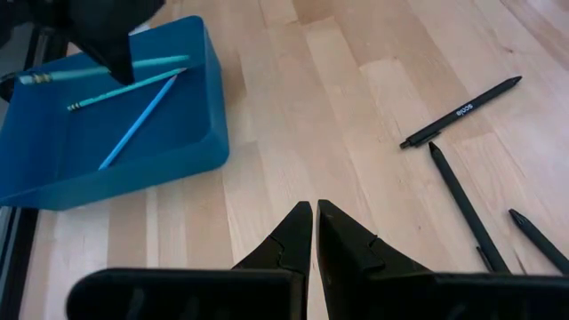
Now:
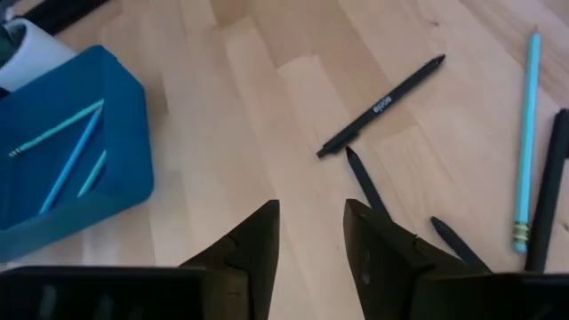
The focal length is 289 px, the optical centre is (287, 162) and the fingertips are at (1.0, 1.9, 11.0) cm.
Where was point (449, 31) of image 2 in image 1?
[523, 58]
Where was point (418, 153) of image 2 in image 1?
[495, 155]
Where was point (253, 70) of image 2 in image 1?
[336, 65]
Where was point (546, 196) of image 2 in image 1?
out of view
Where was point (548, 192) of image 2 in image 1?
out of view
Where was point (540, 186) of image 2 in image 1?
out of view
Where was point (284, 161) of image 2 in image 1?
[366, 148]
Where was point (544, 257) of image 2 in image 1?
out of view
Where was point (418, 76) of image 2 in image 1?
[496, 90]
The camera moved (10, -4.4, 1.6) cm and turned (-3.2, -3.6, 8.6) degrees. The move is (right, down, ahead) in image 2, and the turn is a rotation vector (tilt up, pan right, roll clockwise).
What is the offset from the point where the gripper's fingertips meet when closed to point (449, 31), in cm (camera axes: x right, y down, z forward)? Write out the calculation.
Same point in image 1: (523, 58)
Lens distortion: small
Corrected for the turn = (523, 58) rotated by (3.2, 3.6, -8.6) degrees = (540, -6)
Disparity in x = 540 - 449 = 91 px
Pixels from centre = 540 - 287 = 253 px
Depth = (focal length * move right - pixels from centre * move ahead) / disparity = (289 * 10 - 253 * 1.6) / 91 = (2890 - 404.8) / 91 = 2485.2 / 91 = 27.3 cm
Right of the camera: about 15.5 cm
Down from the camera: about -12.6 cm
Offset = (right, down, depth) - fingertips = (15.5, -12.6, 27.3) - (1.0, 1.9, 11.0) = (14.5, -14.5, 16.3) cm
Is that point where the fingertips would close? no
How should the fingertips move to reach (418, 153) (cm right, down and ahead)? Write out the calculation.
Same point in image 1: (495, 155)
Lens distortion: small
Corrected for the turn = (495, 155) rotated by (3.2, 3.6, -8.6) degrees = (520, 104)
Disparity in x = 520 - 418 = 102 px
Pixels from centre = 520 - 287 = 233 px
Depth = (focal length * move right - pixels from centre * move ahead) / disparity = (289 * 10 - 233 * 1.6) / 102 = (2890 - 372.8) / 102 = 2517.2 / 102 = 24.7 cm
Right of the camera = (x - centre x) * depth / focal length = (418 - 287) * 24.7 / 289 = 11.2 cm
Down from the camera = (y - centre y) * depth / focal length = (153 - 162) * 24.7 / 289 = -0.8 cm
Offset = (right, down, depth) - fingertips = (11.2, -0.8, 24.7) - (1.0, 1.9, 11.0) = (10.2, -2.7, 13.7) cm
Is that point where the fingertips would close? no
